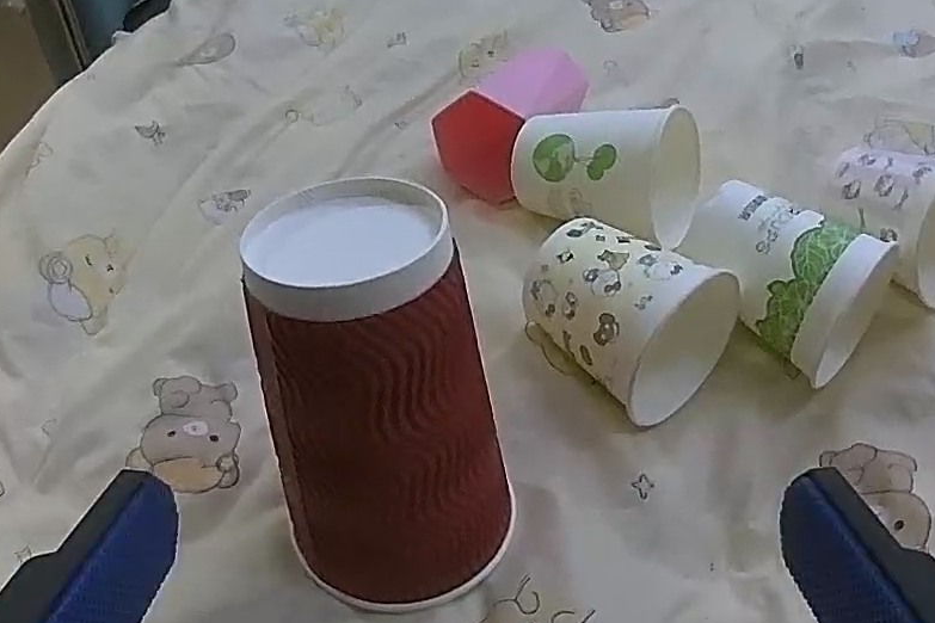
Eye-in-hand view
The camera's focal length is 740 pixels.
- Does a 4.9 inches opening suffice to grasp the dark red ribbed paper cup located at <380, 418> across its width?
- Yep.
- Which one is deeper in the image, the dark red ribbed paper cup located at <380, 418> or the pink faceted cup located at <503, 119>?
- The pink faceted cup.
